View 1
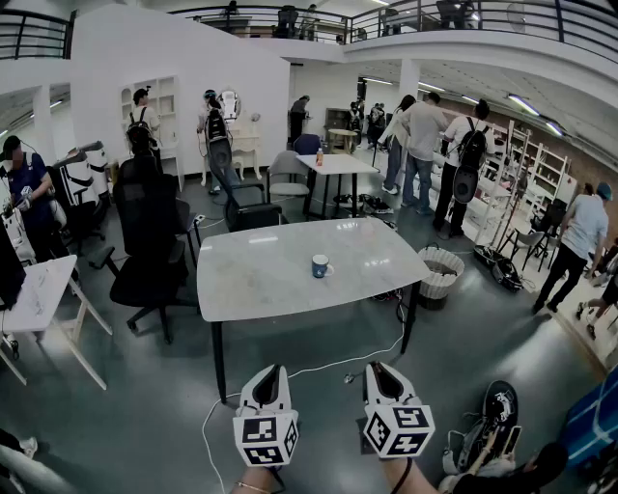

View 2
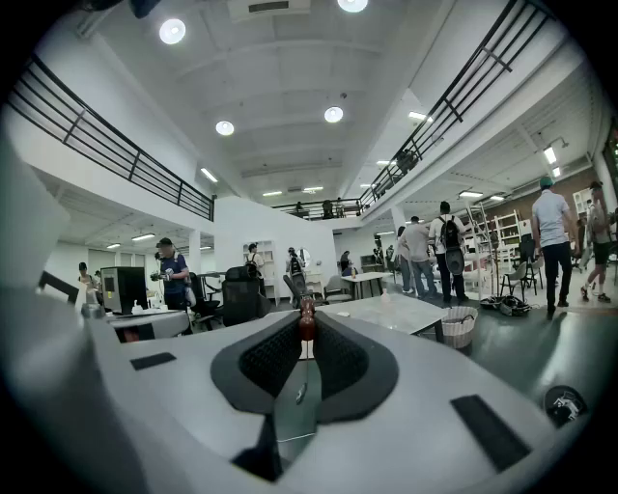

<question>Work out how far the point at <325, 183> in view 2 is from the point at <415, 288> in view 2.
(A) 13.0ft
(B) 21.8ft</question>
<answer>B</answer>
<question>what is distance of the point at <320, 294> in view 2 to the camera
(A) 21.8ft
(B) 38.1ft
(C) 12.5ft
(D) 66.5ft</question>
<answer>C</answer>
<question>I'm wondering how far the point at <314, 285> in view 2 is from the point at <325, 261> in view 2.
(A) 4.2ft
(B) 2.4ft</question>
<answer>B</answer>
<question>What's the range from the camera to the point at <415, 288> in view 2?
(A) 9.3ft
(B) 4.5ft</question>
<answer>A</answer>
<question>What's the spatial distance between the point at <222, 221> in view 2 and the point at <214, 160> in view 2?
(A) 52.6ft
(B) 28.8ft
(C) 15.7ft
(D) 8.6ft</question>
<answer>D</answer>
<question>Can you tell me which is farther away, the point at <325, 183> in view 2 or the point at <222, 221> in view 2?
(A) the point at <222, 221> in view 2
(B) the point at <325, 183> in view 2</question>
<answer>B</answer>
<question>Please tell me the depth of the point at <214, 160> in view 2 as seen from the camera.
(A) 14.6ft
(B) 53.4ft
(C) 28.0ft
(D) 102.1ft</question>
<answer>A</answer>
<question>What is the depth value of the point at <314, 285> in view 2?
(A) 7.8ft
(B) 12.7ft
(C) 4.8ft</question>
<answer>B</answer>
